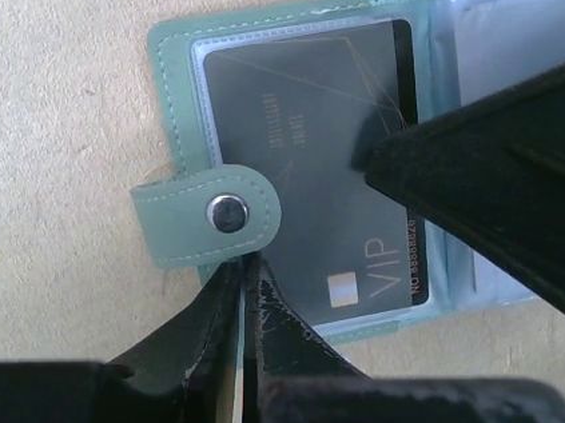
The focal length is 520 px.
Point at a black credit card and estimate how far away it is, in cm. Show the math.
Pixel: (306, 104)
Endpoints: (304, 35), (350, 318)
Apparent span = √((350 - 304)² + (318 - 35)²) = 287 px
Physical span ≈ 8.5 cm
Distance from the camera = focal length · physical span / apparent span = 520 · 8.5 / 287 = 15.4 cm
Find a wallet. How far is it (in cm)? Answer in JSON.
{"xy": [282, 95], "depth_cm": 14.1}
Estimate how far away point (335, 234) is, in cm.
15.2
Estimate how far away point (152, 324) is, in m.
0.15
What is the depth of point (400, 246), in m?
0.15
